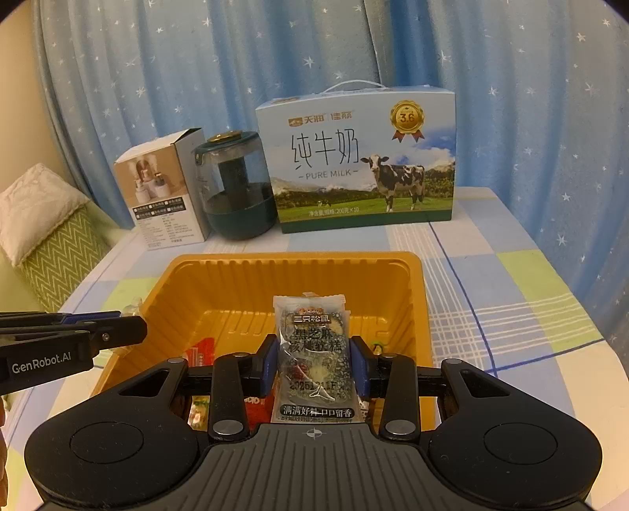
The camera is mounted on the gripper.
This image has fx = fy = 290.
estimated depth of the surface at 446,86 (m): 0.423
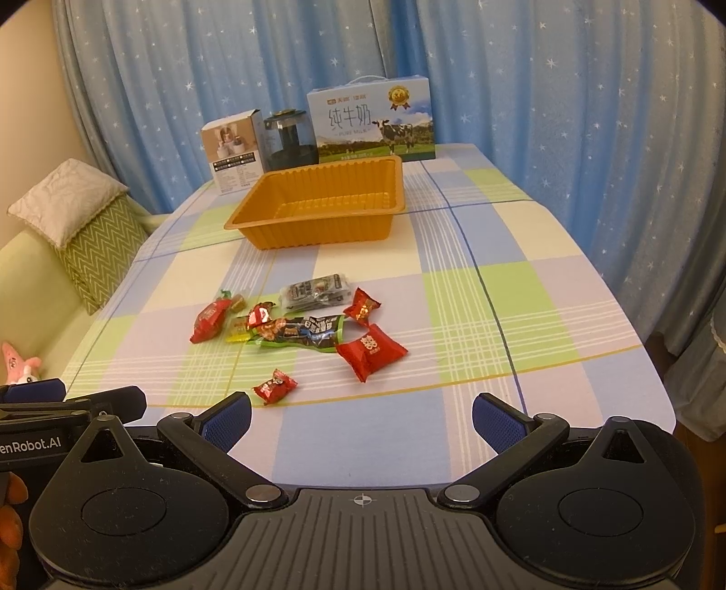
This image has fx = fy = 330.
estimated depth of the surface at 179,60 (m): 0.835
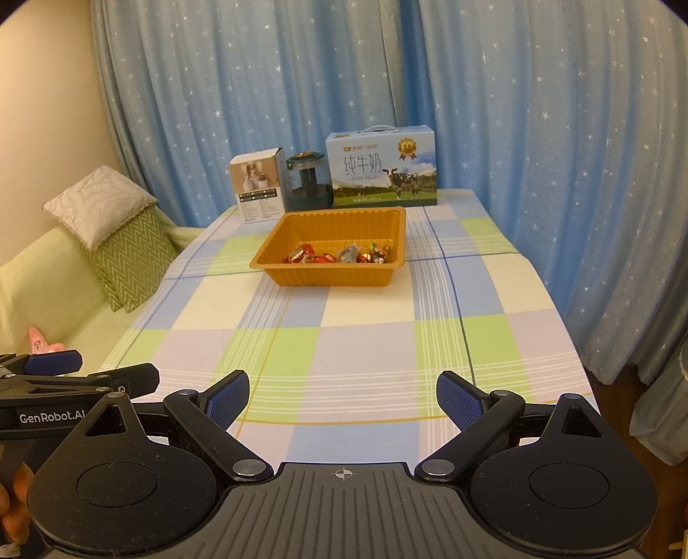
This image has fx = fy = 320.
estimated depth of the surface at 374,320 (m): 0.500
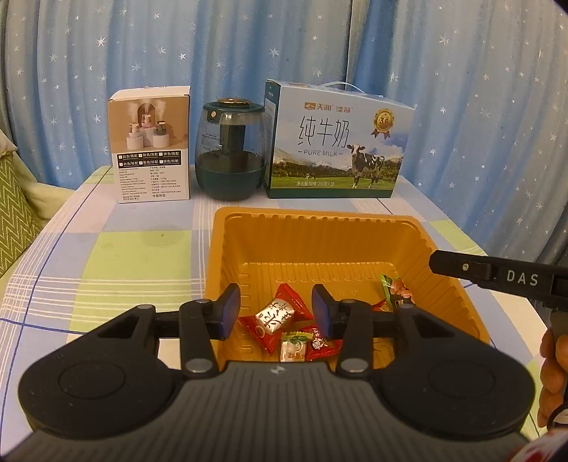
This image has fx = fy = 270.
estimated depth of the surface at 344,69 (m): 0.524
